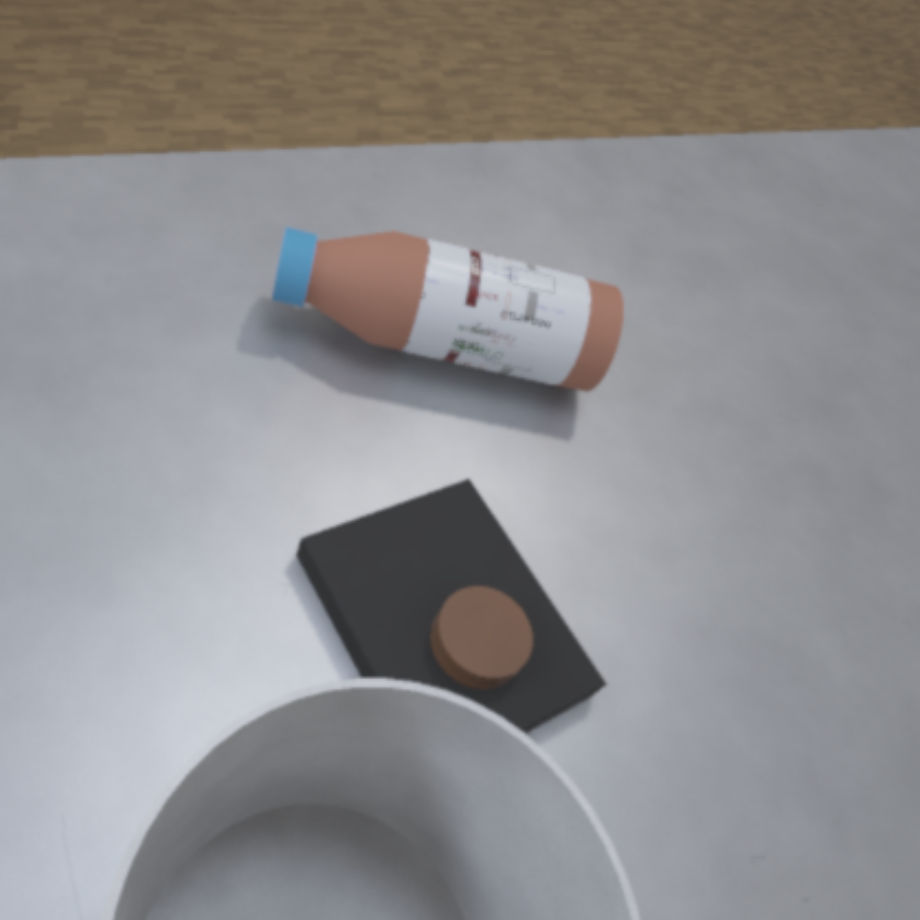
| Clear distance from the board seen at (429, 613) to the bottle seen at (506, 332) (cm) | 5.8 |
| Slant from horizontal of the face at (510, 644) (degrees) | 0 |
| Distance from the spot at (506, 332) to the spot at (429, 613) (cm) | 12.3 |
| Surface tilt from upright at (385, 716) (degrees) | 0 |
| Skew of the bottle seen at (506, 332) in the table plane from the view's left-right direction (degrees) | 1 |
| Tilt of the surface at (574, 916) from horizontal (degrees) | 89 |
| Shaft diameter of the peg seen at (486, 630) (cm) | 3.2 |
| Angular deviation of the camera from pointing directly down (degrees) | 41 |
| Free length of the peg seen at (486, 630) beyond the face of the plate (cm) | 1.0 |
